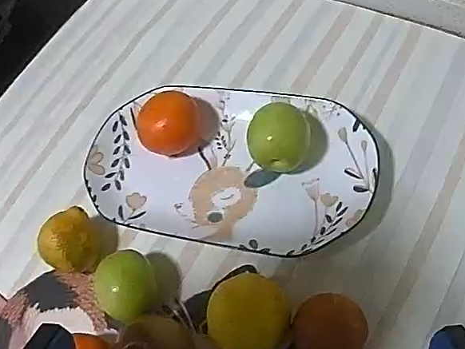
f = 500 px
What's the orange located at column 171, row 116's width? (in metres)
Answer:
0.060 metres
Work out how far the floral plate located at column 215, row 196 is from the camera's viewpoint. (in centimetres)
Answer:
44.8 centimetres
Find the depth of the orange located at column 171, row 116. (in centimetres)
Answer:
44.1 centimetres
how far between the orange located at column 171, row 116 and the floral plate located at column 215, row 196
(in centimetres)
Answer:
8.2 centimetres
